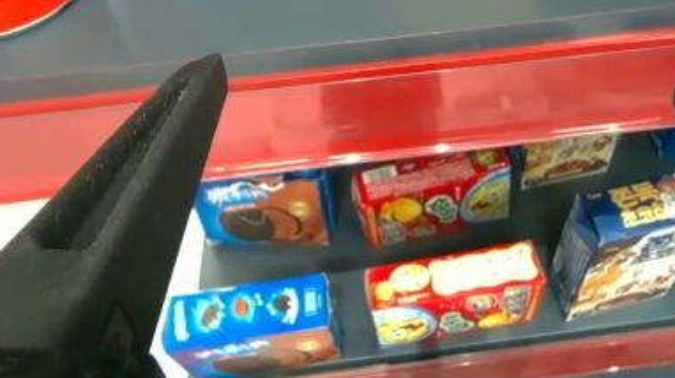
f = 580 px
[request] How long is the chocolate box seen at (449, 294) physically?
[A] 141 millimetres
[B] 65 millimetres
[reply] [A] 141 millimetres
